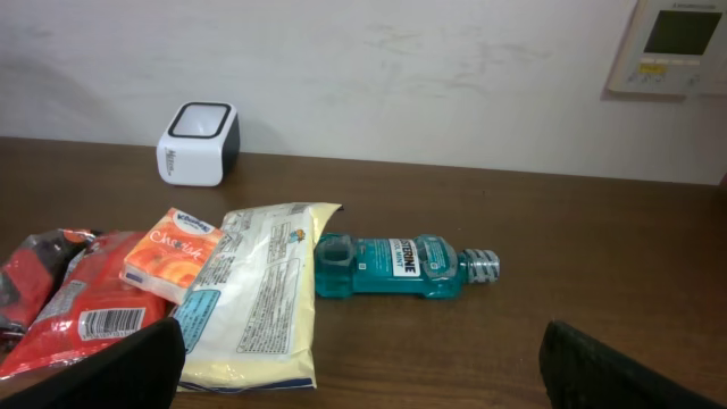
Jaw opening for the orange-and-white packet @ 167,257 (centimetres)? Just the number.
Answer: 5.5
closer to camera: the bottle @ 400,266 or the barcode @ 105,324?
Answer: barcode
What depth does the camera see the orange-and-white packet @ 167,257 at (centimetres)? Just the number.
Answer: 30.9
